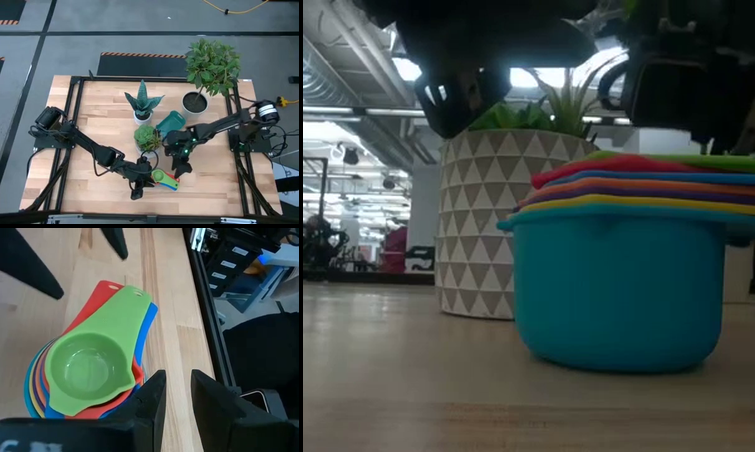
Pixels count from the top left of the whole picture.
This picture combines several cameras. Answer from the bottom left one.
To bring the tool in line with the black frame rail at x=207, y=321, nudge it right.
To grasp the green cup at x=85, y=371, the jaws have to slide left.
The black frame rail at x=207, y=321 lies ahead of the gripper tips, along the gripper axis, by 21.3 cm.
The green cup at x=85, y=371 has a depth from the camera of 14.6 cm.
